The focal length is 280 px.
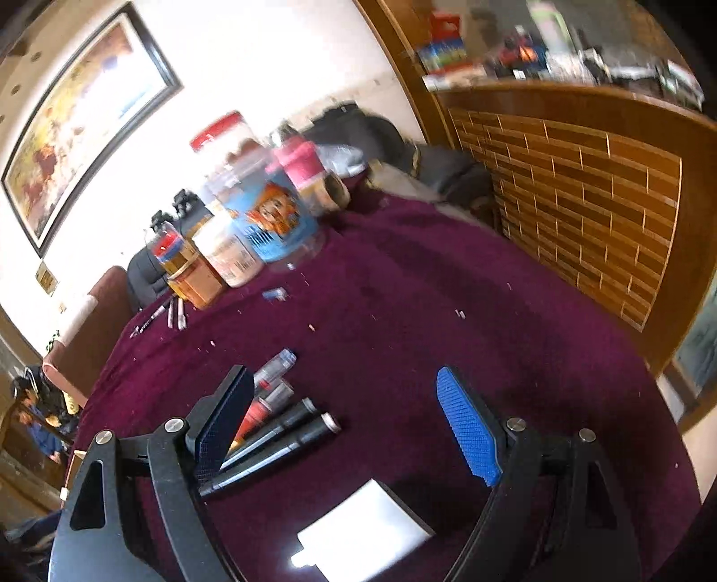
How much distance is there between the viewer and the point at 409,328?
0.21 meters

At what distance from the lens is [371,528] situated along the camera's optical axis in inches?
3.83

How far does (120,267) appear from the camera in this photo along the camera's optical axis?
4.890 ft

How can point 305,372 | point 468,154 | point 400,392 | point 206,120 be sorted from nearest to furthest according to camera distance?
point 400,392, point 305,372, point 468,154, point 206,120

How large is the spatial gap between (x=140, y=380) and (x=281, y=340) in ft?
1.08

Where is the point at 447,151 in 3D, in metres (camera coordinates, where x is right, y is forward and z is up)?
(0.432, 0.986, 0.596)

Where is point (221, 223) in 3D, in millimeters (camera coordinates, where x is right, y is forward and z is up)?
(-189, 387, 110)

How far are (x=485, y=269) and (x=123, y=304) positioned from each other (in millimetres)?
1965

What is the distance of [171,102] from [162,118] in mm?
108

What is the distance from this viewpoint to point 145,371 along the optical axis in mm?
385

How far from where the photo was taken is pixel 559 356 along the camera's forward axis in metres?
0.12

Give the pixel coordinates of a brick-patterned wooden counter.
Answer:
(583, 202)

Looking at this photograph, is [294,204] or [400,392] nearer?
[400,392]

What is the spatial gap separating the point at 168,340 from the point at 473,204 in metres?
1.06

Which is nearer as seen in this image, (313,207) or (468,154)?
(313,207)

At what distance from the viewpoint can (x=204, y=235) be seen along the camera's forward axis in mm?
390

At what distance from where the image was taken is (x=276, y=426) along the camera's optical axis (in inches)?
7.21

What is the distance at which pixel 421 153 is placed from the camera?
3.578 ft
